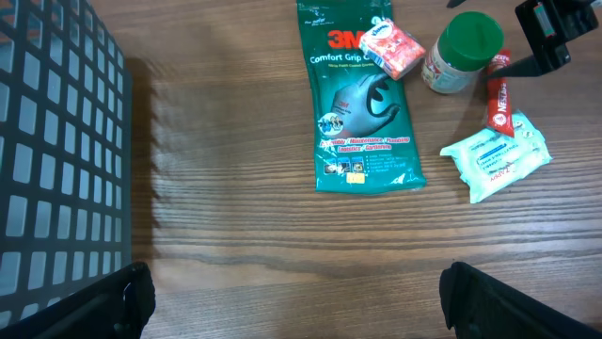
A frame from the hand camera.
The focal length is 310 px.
the grey basket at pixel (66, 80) left-right relation to gripper ... Left
in-plane offset from the gripper's centerline to the jar ... 0.190m to the right, then 0.050m up
distance from camera to the grey basket ... 0.264m
left/right shift for the red packet at pixel (499, 99) ... 0.251m to the right
the grey basket vertical alignment error from the gripper axis, hand camera ... 0.026m up
